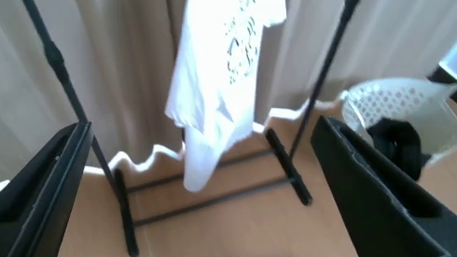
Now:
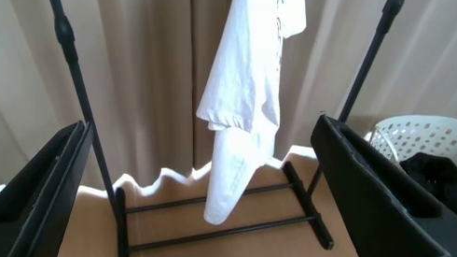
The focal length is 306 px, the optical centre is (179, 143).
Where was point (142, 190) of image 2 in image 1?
[137, 167]
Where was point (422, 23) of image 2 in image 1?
out of view
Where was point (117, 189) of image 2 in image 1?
[115, 170]
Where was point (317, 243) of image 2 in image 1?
[298, 201]
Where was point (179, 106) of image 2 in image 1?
[164, 92]
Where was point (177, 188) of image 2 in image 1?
[170, 162]
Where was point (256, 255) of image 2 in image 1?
[246, 217]
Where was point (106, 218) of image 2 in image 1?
[110, 198]
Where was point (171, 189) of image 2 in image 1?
[165, 164]
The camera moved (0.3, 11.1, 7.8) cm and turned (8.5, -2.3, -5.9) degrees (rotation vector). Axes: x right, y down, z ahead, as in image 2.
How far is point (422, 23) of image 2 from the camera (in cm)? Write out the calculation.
Match in image 1: out of view, so can't triangulate
Estimated depth ≈ 102.9 cm
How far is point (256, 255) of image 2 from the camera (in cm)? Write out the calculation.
Match in image 1: (246, 217)
Lens distortion: small
With the camera's turn undone = (246, 217) rotated by (-8.5, 2.3, 5.9) degrees = (252, 276)
Parallax in y = 276 - 255 = 21 px
Pixels from centre = 276 - 143 = 133 px
Depth = (focal length × move down - pixels from centre × move ahead) / parallax = (306 × 11.1 - 133 × 7.8) / 21 = (3396.6 - 1037.4) / 21 = 2359.2 / 21 = 112.3 cm
